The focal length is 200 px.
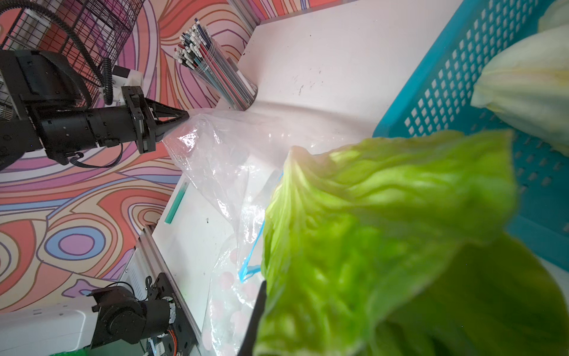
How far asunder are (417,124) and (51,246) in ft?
2.603

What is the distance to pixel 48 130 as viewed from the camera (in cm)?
26.9

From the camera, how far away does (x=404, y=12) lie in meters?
0.345

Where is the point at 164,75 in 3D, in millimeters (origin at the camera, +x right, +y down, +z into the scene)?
(-313, -268, 563)

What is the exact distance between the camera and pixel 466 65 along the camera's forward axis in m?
0.206

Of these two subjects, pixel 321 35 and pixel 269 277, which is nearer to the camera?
pixel 269 277

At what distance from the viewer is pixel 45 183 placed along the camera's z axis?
45.7 centimetres

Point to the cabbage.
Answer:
(385, 231)

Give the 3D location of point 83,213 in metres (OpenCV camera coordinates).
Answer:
(-0.501, 0.088, 0.521)

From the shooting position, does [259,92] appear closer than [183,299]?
No

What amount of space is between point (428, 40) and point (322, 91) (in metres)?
0.170

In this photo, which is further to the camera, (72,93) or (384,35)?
(384,35)

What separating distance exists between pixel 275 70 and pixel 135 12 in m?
0.356

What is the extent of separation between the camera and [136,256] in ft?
1.984

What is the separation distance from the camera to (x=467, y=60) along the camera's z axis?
20.4cm

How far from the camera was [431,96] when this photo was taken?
0.201 m

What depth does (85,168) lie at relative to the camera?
19.58 inches
